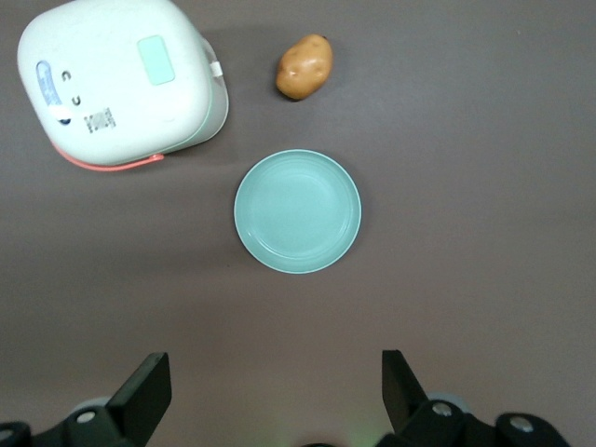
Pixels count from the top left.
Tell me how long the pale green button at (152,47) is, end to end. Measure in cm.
4.6

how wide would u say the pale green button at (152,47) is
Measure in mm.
26

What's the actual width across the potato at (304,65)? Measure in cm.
9.2

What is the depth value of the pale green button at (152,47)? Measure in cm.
35.7

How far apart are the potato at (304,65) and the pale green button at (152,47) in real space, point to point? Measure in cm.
20.1

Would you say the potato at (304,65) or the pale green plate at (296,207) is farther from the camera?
pale green plate

